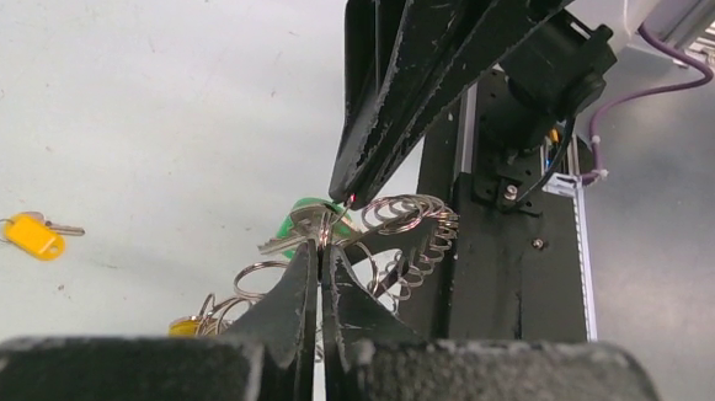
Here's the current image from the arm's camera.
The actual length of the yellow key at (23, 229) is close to 45 mm.
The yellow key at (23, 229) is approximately 22 mm in width.
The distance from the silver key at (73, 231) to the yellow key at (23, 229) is 34 mm.
